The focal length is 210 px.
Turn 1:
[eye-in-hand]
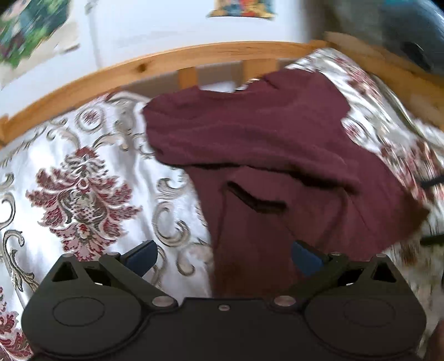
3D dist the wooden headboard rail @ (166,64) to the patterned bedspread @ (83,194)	35.6 cm
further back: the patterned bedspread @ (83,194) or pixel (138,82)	Pixel (138,82)
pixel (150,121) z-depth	37.9 cm
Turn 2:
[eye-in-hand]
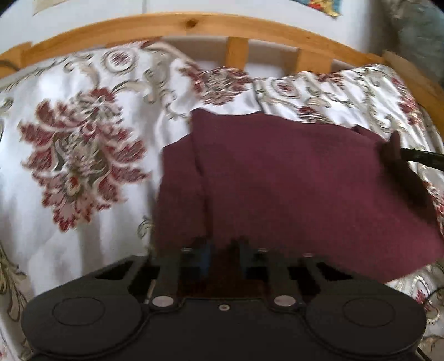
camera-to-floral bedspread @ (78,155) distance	17.8 cm
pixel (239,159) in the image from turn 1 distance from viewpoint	31.7 cm
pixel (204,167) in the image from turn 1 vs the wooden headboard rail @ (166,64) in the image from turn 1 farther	The wooden headboard rail @ (166,64) in the image from turn 1
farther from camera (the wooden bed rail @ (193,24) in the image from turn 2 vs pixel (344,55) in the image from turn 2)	Pixel (344,55) in the image from turn 2
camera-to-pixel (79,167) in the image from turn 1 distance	26.8 cm
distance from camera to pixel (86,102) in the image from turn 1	36.7 cm
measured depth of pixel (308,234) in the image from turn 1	22.9 cm
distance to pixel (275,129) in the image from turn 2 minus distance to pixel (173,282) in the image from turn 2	20.5 cm
